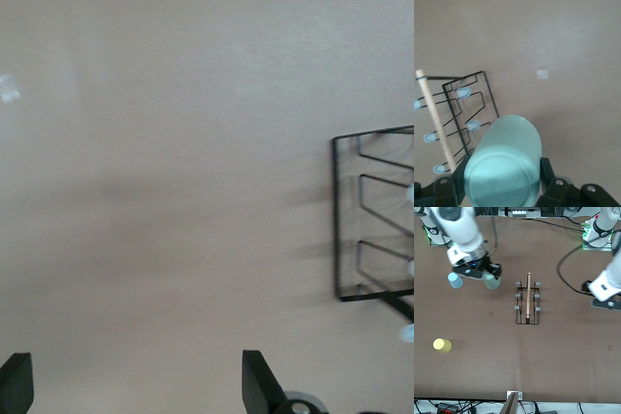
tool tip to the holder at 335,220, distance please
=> Around 39.3 cm
